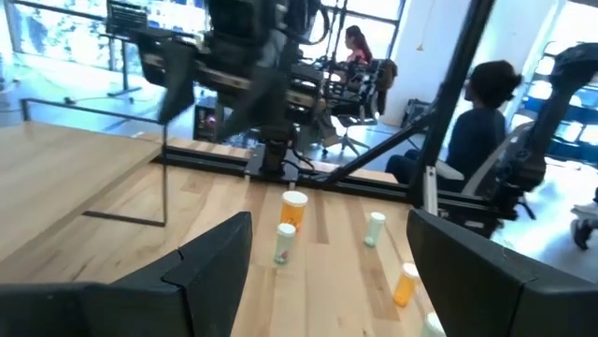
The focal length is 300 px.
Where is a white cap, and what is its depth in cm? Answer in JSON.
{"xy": [295, 197], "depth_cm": 54.2}
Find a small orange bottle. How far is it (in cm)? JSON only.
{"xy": [407, 284], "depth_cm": 43.0}
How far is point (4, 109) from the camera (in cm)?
282.6
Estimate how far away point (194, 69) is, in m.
0.285
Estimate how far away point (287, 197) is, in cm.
53.7
